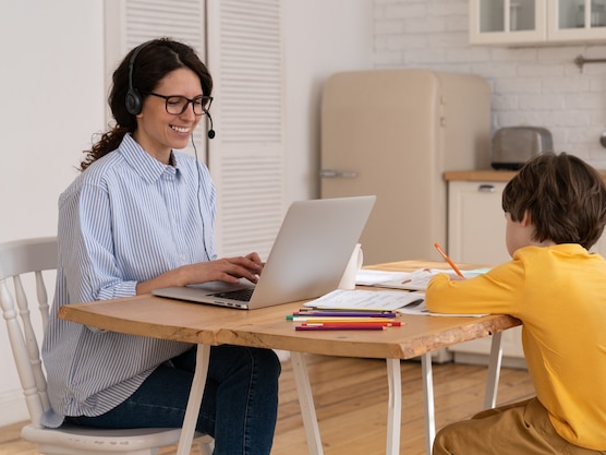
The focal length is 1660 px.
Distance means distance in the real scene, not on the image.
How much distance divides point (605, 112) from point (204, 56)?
2014 millimetres

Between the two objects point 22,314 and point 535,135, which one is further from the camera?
point 535,135

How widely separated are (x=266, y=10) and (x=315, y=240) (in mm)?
4330

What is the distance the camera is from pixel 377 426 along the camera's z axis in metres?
6.02

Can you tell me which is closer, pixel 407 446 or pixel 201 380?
pixel 201 380

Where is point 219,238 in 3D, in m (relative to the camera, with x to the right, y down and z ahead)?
(-0.36, 0.05, 7.21)

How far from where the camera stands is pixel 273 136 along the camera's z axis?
7641mm

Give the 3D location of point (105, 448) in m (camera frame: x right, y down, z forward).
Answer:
(-0.40, 0.45, 3.36)

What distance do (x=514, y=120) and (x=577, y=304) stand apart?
5121 millimetres

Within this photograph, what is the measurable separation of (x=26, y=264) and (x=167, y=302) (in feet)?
1.72

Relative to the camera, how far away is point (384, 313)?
3.10 metres

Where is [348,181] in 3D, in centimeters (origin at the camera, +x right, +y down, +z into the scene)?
(21, -22, 788)

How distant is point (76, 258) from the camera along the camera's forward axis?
3433 mm

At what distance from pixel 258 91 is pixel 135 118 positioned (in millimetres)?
3580

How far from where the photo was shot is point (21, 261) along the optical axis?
371cm

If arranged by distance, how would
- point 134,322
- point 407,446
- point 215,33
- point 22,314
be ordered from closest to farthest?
point 134,322
point 22,314
point 407,446
point 215,33

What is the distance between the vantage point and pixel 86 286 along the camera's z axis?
3.43m

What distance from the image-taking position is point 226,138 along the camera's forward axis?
7198 millimetres

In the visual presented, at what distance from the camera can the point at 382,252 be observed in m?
7.79

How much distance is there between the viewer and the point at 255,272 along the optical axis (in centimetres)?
357

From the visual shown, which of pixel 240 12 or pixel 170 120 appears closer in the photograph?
pixel 170 120

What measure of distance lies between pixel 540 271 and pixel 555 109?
4.97 m

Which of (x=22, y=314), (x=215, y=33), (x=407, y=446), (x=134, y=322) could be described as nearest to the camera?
(x=134, y=322)
